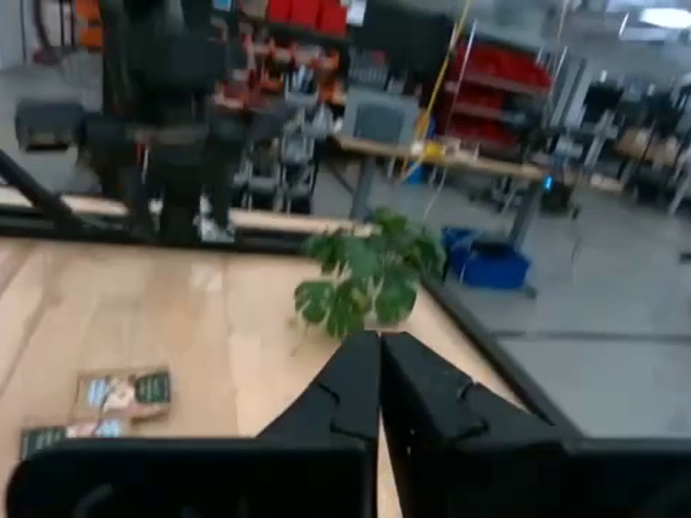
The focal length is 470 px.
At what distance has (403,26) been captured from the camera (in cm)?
356.3

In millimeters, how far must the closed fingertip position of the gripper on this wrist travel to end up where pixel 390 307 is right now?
404

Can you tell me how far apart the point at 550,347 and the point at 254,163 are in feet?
5.793

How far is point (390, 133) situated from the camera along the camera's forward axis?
229.4cm

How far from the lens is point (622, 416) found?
6.463 ft

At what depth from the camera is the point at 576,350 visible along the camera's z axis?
7.920 ft

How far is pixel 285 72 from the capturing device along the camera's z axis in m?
2.099

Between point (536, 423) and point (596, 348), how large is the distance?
2776 mm

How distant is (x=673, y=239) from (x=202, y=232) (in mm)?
5418

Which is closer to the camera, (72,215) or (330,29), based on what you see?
(72,215)

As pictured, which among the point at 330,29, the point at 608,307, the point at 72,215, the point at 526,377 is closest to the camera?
the point at 526,377

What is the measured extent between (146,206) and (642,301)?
365.0 centimetres

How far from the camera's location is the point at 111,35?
30.0cm

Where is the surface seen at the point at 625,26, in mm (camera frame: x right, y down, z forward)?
(2647, -2203, 4442)

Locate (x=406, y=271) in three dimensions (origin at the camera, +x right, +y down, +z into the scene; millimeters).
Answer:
(71, 14, 549)

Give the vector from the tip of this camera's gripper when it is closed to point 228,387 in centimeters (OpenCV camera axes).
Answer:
(-11.7, 10.1, 31.9)

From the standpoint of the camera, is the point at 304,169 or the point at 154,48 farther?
the point at 304,169

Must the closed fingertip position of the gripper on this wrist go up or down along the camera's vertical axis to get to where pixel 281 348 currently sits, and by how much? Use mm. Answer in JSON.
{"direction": "down", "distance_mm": 79}

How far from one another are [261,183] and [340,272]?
182.7cm

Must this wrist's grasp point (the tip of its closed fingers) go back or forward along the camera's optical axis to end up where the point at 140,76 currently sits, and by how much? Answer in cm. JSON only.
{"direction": "forward", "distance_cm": 18.2}

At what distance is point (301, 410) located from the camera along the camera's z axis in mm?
64

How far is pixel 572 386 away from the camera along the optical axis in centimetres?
210.1

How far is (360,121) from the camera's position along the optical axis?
7.469 ft

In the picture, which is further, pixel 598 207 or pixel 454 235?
pixel 598 207

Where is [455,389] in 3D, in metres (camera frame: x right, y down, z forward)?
(0.017, 0.020, 0.072)

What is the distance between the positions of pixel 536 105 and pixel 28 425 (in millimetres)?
4472

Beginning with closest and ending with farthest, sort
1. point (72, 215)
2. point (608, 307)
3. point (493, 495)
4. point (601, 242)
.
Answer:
point (493, 495) → point (72, 215) → point (608, 307) → point (601, 242)
